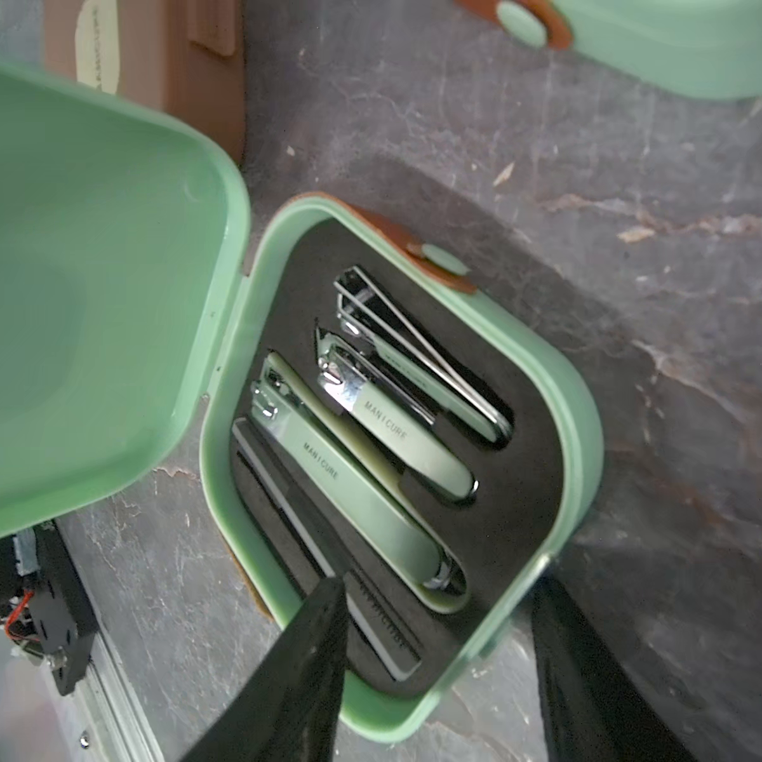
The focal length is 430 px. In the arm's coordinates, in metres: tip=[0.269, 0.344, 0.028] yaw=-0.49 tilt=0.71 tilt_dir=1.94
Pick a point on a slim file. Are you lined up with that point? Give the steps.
Slim file: pixel (307, 527)
Where the gripper would land if lowered straight down: (463, 598)
Gap right in the picture ≈ -0.052 m
Gap up in the picture ≈ 0.006 m
Picture right, in the arm's axes = (cos(yaw), sin(yaw)) = (cos(-0.49), sin(-0.49)) = (0.882, -0.471)
Picture up, in the arm's axes = (-sin(yaw), cos(yaw)) = (0.471, 0.882)
Move = gap right * picture right + gap up * picture up = -0.052 * (0.882, -0.471) + 0.006 * (0.471, 0.882) = (-0.043, 0.030) m
Goal = tip + move = (0.269, 0.344) + (-0.043, 0.030) = (0.226, 0.374) m
Distance to move = sqrt((-0.043)^2 + 0.030^2) = 0.052 m
Lined up (within 0.02 m)? 0.052 >= 0.02, so no
